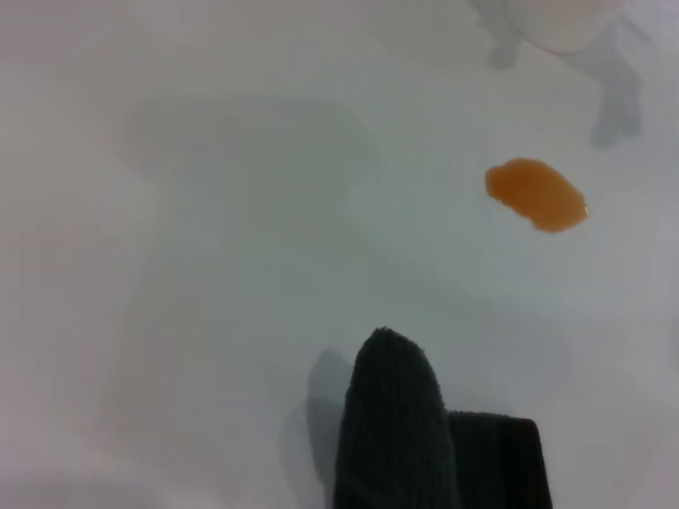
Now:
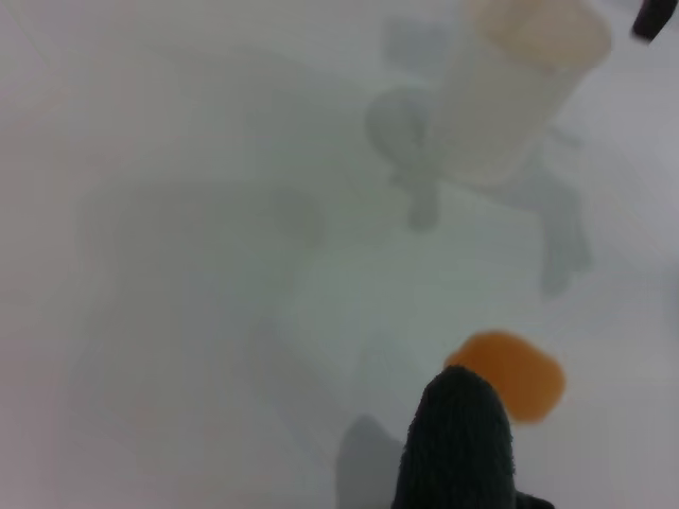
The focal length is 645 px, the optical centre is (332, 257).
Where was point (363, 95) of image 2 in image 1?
out of view
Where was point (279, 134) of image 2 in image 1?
out of view
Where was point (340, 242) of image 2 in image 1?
[421, 62]
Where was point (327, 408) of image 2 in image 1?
[384, 180]
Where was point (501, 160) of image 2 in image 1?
[581, 27]
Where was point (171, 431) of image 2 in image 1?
[257, 158]
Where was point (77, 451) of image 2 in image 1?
[183, 149]
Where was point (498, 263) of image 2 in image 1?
[555, 116]
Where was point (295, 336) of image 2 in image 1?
[368, 122]
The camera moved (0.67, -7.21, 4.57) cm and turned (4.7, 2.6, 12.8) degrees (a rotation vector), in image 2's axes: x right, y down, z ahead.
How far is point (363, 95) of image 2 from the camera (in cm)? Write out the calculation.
Match in image 1: out of view, so can't triangulate
Depth by eye ≈ 36.6 cm
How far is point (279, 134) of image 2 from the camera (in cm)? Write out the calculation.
Match in image 1: out of view, so can't triangulate
Depth by eye ≈ 33.2 cm
